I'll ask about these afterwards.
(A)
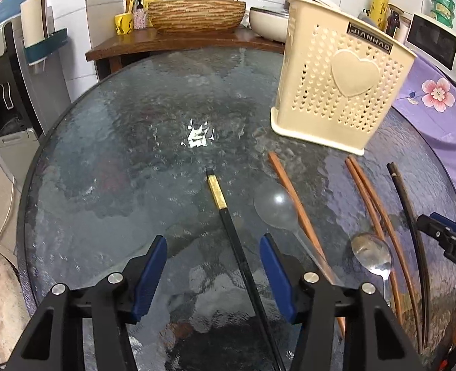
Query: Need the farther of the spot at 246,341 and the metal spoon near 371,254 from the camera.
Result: The metal spoon near 371,254 is farther.
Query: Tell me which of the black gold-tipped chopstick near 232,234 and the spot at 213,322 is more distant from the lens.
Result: That's the black gold-tipped chopstick near 232,234.
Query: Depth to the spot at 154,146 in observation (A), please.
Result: I'd estimate 0.202m.
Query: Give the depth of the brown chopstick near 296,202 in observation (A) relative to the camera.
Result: Its depth is about 0.168m.
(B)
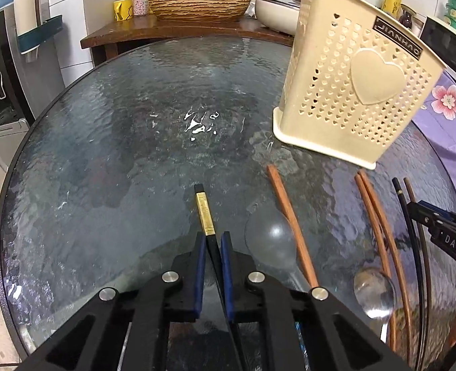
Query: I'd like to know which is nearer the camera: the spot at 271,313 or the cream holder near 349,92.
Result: The spot at 271,313 is closest.
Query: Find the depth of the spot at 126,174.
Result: Estimated at 0.155m.
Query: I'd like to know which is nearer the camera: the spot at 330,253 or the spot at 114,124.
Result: Looks like the spot at 330,253.
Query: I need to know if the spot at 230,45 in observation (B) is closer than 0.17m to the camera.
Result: no
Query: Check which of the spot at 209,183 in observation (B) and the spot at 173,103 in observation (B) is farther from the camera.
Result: The more distant is the spot at 173,103 in observation (B).
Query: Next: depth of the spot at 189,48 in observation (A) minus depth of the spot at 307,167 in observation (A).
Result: Close to 0.251m.
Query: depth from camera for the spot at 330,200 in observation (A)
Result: 0.181m, roughly.
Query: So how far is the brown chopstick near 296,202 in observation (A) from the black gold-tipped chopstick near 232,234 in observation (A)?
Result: Around 0.062m, point to point.
